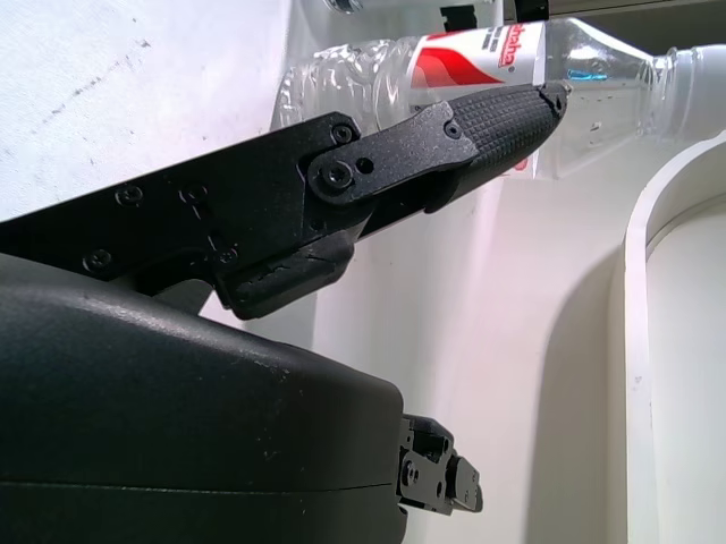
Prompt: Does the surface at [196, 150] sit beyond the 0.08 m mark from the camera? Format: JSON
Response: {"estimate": true}

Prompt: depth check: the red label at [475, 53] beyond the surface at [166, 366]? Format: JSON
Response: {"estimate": true}

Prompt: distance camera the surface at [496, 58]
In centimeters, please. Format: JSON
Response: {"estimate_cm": 18.6}

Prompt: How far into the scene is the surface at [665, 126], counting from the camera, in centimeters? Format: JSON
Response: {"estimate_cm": 19.2}

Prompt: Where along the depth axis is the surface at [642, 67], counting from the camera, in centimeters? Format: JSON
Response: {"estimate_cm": 18.5}

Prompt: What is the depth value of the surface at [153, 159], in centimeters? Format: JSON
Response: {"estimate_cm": 13.7}

